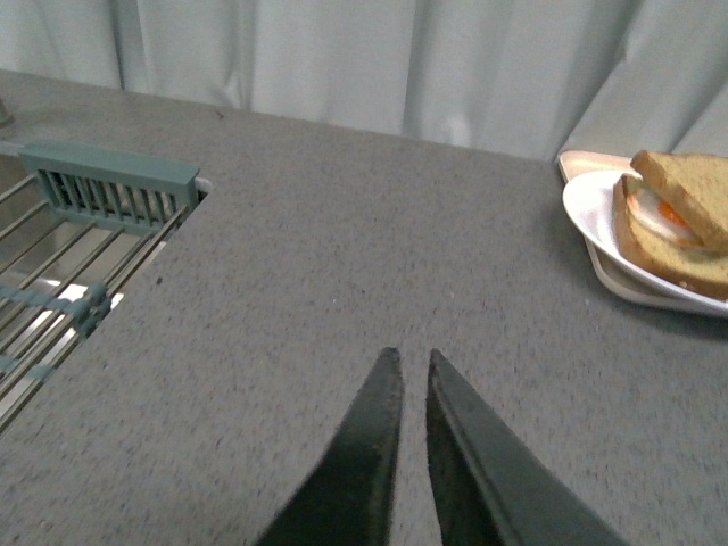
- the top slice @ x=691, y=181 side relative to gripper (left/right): right
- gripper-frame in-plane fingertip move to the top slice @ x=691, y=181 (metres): 0.271 to the right, 0.050 down
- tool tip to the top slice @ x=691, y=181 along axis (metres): 0.297
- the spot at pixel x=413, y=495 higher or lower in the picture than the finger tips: lower
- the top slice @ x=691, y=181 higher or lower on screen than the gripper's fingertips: higher
